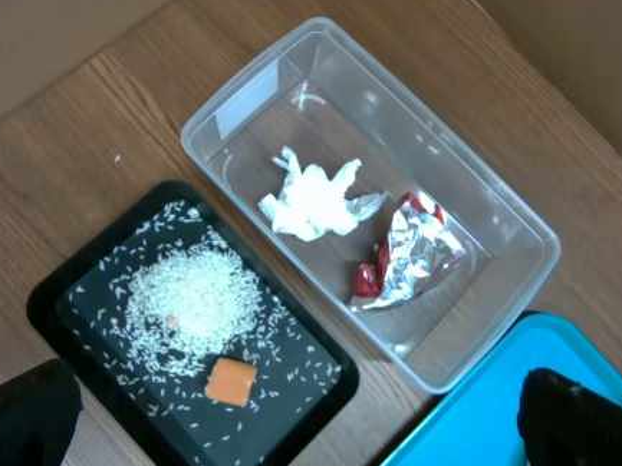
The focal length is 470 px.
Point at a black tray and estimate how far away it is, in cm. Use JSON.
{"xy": [267, 429], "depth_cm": 44.9}
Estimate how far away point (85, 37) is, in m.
0.47
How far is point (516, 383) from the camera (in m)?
0.48
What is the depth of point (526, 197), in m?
0.53
